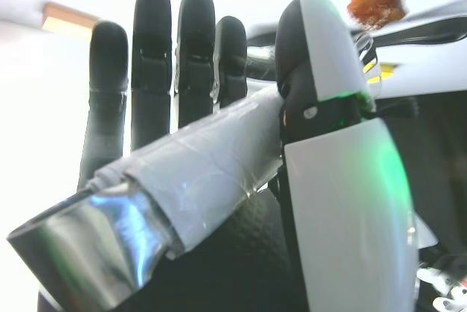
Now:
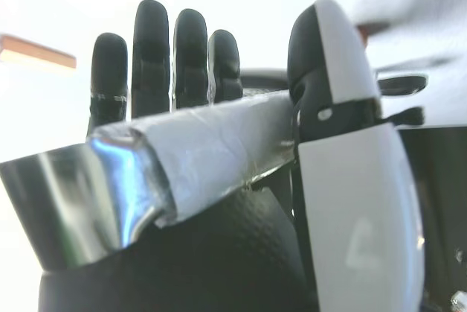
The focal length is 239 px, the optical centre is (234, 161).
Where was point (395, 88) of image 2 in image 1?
[438, 34]
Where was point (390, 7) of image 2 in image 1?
out of view
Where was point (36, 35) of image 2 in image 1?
[75, 1]
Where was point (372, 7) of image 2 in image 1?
out of view
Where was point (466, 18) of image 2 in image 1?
out of view
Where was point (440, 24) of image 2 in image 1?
out of view
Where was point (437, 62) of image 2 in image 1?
out of view
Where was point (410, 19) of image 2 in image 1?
out of view
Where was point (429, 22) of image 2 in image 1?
out of view
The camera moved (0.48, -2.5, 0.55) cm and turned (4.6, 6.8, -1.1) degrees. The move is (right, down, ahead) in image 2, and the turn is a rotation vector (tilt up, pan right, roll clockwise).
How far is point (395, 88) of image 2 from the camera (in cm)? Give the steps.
Same point in image 1: (438, 34)
Lens distortion: too large to triangulate
Depth by eye: about 24.5 cm
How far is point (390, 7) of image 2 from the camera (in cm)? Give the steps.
Same point in image 1: out of view, so can't triangulate
Depth by eye: about 15.7 cm
